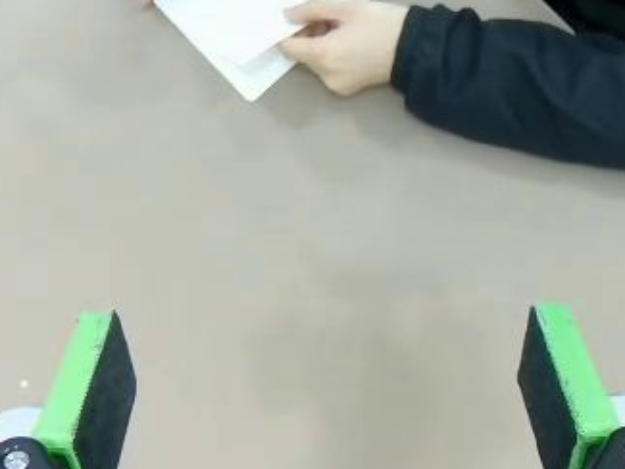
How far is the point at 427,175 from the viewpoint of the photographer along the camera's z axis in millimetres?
543

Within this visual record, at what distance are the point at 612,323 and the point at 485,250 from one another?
11.7 cm

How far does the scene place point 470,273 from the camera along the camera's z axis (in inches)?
20.73

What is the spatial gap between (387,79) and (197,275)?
0.214m

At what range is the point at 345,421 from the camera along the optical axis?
1.699 ft

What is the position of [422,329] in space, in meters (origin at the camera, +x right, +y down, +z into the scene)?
(0.082, 0.073, 0.524)

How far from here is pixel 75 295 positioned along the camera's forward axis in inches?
21.92

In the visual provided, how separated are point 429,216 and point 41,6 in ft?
1.346

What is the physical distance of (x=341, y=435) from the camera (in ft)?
1.694

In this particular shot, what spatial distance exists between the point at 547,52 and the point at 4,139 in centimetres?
46.8

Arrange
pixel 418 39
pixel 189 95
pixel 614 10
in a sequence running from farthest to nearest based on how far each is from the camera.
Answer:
pixel 614 10
pixel 189 95
pixel 418 39

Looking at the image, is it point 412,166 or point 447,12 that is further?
point 412,166

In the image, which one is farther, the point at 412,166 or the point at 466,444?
the point at 412,166

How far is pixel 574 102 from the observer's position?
0.479 m

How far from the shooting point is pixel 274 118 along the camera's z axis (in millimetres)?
564

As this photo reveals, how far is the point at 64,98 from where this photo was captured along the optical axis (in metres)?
0.588

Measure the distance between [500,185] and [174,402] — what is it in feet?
1.014

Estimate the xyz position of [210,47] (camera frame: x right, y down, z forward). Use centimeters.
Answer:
(-8.9, -15.9, 58.0)

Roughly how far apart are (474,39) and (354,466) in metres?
0.334

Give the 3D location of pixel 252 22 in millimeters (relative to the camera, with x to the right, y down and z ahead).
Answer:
(-53, -181, 580)

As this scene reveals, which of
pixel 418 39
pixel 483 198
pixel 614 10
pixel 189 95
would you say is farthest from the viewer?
pixel 614 10

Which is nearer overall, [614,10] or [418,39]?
[418,39]

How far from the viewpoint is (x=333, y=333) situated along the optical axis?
1.739 feet
